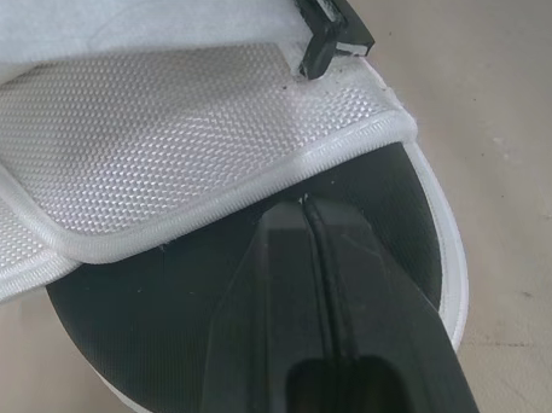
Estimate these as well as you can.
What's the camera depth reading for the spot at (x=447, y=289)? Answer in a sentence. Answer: The distance between the lens and the spot at (x=447, y=289) is 100 millimetres.
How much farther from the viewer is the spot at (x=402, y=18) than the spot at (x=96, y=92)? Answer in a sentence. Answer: Behind the spot at (x=96, y=92), at a greater camera distance, sits the spot at (x=402, y=18), by 35 millimetres.
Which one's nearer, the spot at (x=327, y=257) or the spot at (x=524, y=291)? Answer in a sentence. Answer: Between the spot at (x=327, y=257) and the spot at (x=524, y=291), the lens is nearest to the spot at (x=327, y=257).
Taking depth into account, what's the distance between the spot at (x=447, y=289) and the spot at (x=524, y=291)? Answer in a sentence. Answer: The segment joining the spot at (x=447, y=289) and the spot at (x=524, y=291) has a length of 15 millimetres.
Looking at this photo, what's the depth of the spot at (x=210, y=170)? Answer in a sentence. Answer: The range from the camera to the spot at (x=210, y=170) is 100 millimetres.
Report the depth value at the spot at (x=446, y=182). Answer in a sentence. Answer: The estimated depth of the spot at (x=446, y=182) from the camera is 112 millimetres.
